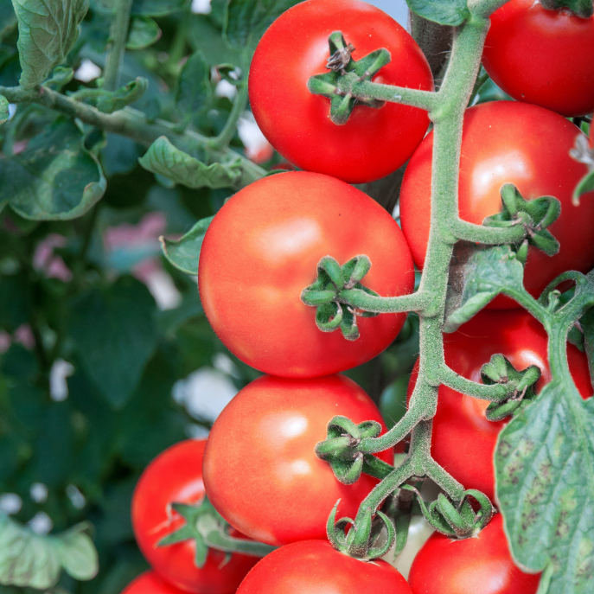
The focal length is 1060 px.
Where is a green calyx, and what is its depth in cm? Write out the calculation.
Location: (347, 78)
Edges: (331, 120), (354, 47)
Span in pixels = √((354 − 331)² + (120 − 47)²) = 77 px
Real span ≈ 2.1 cm
Depth = focal length × real span / span in pixels = 1060 × 2.1 / 77 = 28.9 cm
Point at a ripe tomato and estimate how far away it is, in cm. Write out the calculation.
Location: (287, 265)
Edges: (226, 345), (368, 198)
Span in pixels = √((368 − 226)² + (345 − 198)²) = 204 px
Real span ≈ 5.9 cm
Depth = focal length × real span / span in pixels = 1060 × 5.9 / 204 = 30.7 cm
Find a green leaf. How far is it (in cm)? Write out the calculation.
Location: (114, 335)
Edges: (114, 406), (118, 280)
Span in pixels = √((118 − 114)² + (406 − 280)²) = 126 px
Real span ≈ 6.1 cm
Depth = focal length × real span / span in pixels = 1060 × 6.1 / 126 = 51.3 cm
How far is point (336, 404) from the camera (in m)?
0.32
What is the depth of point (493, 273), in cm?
28.1
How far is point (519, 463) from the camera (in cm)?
27.0
